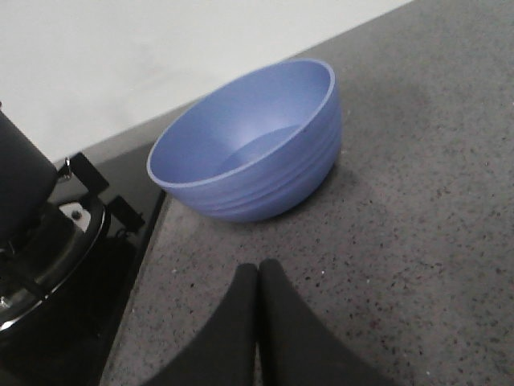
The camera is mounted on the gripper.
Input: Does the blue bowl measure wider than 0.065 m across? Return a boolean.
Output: true
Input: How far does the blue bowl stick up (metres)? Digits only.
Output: 0.074
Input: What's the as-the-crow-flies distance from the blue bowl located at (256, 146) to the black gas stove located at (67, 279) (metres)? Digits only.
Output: 0.200
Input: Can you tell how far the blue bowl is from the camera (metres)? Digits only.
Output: 0.351
